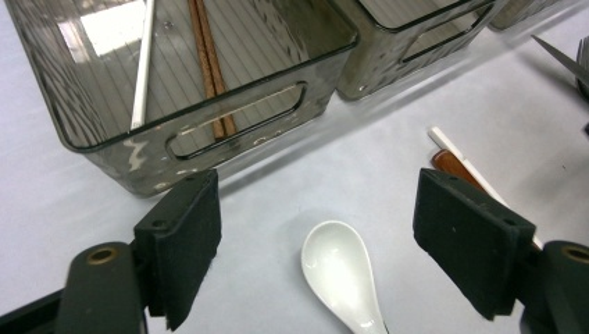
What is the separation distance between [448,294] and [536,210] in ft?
0.338

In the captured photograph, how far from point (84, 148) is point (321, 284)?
0.145m

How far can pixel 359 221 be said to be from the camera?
0.680ft

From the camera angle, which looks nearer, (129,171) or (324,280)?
(129,171)

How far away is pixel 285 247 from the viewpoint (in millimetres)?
195

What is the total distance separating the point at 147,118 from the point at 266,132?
0.086m

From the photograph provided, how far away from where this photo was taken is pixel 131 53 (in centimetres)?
22.9

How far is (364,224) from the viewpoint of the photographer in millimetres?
207

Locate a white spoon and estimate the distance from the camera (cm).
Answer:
(341, 267), 19.4 cm

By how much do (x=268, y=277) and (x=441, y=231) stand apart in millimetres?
126

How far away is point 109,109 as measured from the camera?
21.0 cm

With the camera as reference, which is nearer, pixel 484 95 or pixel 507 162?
pixel 507 162

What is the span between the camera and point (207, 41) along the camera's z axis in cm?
23.8

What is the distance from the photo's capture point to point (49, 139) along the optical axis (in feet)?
0.657

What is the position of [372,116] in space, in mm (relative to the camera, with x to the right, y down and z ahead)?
(64, -40, 240)

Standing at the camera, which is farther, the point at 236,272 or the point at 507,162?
the point at 507,162

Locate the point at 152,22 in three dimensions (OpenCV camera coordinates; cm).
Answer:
(-11.4, -11.6, 24.1)

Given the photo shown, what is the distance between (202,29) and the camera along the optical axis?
0.796 feet
